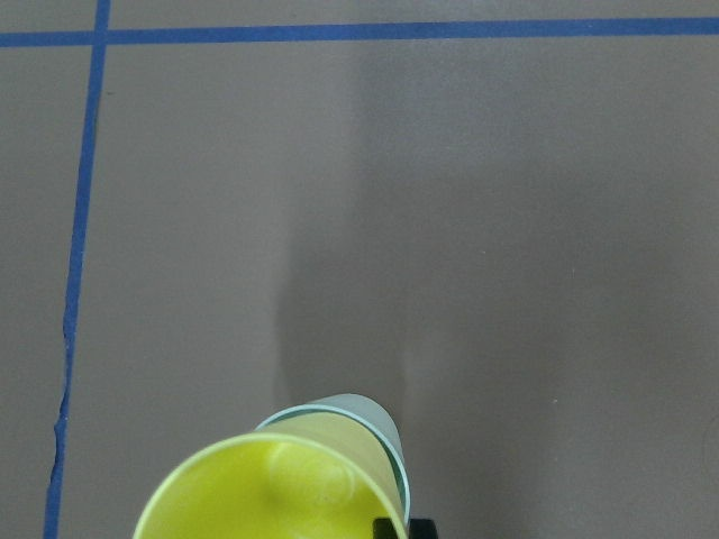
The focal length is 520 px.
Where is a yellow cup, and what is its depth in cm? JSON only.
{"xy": [310, 476], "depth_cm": 21.9}
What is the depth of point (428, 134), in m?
0.31
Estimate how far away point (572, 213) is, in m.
0.30
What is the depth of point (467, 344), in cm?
30.1
